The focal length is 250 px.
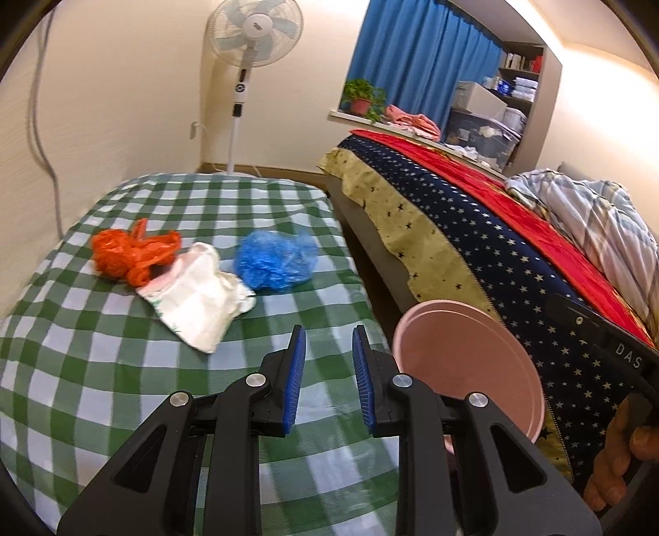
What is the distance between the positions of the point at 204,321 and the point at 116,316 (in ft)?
0.322

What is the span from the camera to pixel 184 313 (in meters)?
0.212

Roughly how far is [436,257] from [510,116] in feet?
8.256

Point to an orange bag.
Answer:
(128,252)

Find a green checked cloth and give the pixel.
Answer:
(124, 392)

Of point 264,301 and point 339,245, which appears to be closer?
point 264,301

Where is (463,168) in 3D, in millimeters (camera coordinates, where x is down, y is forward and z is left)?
(-423, 896, -560)

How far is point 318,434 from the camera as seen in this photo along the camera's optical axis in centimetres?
15.7

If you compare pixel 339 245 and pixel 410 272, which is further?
pixel 410 272

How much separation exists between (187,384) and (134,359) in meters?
0.055

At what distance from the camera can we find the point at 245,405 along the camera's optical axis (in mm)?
63

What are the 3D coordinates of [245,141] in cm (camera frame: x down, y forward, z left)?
(-75.4, 130.4, 49.7)

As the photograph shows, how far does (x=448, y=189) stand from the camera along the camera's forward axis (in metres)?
0.479

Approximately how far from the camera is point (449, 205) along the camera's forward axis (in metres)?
0.462

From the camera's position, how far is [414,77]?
68.21 inches

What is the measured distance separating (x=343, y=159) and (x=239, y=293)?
3.006 ft

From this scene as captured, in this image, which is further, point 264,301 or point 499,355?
point 499,355

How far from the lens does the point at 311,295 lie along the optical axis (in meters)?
0.276

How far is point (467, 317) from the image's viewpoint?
0.351 m
